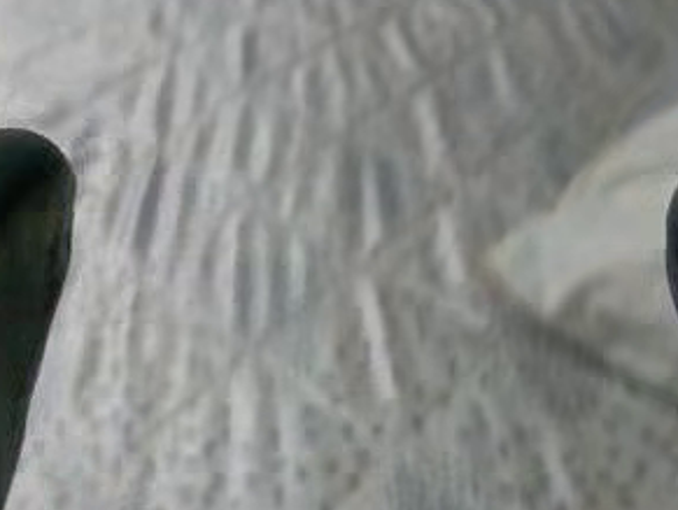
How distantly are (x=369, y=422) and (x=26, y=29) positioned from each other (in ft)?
1.72

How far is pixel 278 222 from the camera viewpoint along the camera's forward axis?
0.62m

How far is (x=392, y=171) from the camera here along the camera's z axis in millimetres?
654

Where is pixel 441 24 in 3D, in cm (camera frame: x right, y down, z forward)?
(8.7, -19.5, 79.8)

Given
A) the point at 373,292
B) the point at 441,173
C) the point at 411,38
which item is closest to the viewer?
the point at 373,292

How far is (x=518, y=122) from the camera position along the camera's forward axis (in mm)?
690

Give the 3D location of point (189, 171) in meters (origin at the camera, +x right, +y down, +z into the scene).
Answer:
(-0.104, -0.059, 0.665)

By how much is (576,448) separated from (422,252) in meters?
0.16

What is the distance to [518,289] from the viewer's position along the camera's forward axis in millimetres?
495

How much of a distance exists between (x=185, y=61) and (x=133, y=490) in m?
0.40

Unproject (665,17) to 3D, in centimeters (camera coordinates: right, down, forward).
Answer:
(27.4, -19.9, 79.2)

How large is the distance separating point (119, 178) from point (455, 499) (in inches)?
12.97

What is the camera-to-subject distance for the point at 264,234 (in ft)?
2.01

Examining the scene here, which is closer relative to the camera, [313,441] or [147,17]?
[313,441]

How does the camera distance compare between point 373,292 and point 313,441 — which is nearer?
point 313,441

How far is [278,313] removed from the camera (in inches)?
22.11

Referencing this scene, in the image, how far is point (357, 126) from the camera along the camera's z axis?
2.285 feet

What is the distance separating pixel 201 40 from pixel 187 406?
383 millimetres

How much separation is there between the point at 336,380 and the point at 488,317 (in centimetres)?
9.6

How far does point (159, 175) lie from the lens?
0.66 meters

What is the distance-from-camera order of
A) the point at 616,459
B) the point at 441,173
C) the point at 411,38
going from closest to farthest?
the point at 616,459 < the point at 441,173 < the point at 411,38

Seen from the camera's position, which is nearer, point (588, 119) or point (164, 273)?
point (164, 273)

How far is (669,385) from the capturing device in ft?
1.59
